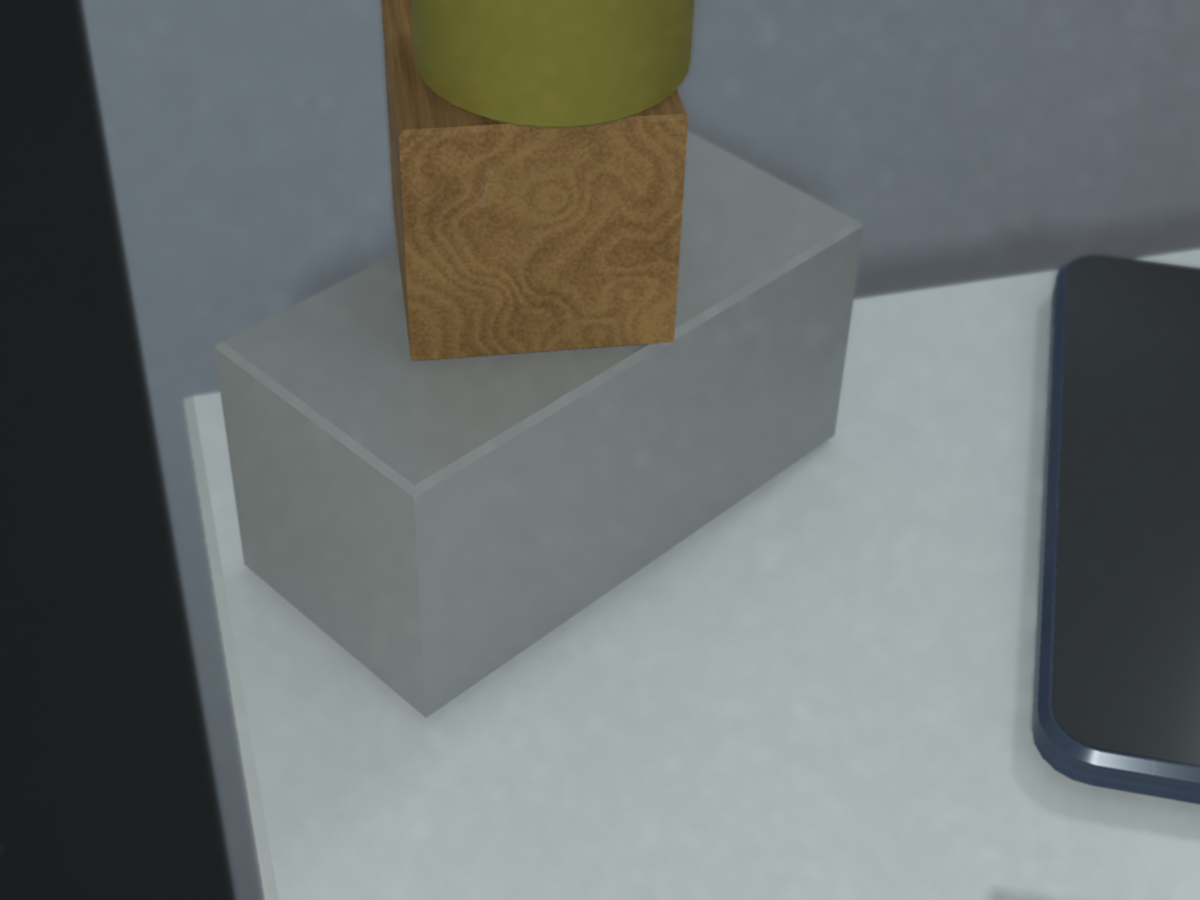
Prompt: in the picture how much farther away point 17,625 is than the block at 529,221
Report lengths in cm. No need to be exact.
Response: About 86 cm.

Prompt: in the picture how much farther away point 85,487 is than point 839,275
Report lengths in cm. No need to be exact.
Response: About 90 cm.

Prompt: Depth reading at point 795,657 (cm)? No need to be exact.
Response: About 32 cm.

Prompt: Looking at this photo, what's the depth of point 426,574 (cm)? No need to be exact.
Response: About 29 cm.

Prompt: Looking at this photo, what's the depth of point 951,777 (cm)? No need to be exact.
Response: About 30 cm.

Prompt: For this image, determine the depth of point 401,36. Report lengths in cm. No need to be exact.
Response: About 29 cm.

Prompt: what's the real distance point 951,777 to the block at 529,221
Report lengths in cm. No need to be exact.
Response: About 11 cm.

